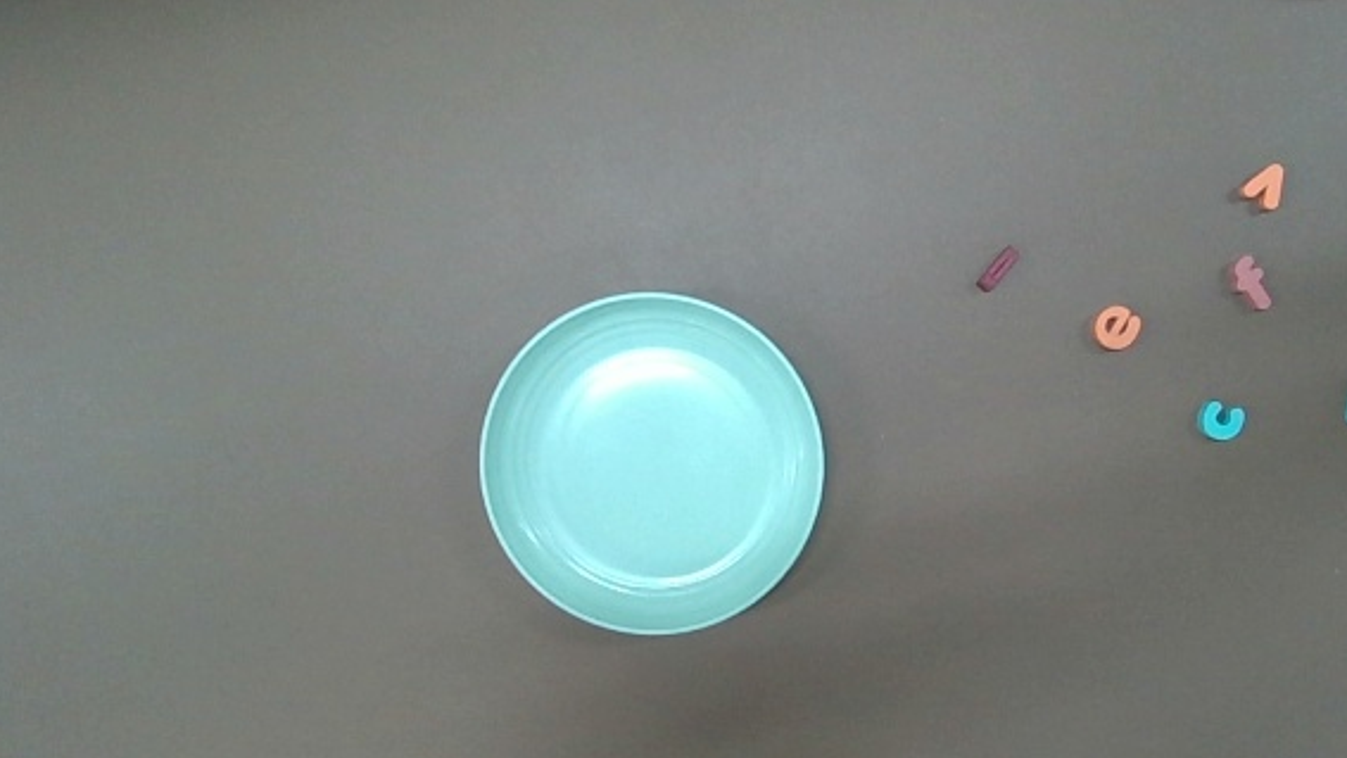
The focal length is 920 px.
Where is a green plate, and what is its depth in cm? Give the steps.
Pixel: (654, 452)
Edges: (481, 463), (823, 463)
Size in the image = 823 - 481 = 342 px
Actual size ≈ 19.7 cm
Distance = focal length · actual size / size in the image = 920 · 19.7 / 342 = 53.0 cm
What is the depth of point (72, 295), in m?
0.540
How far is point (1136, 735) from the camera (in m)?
0.573
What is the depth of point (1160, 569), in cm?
56.1
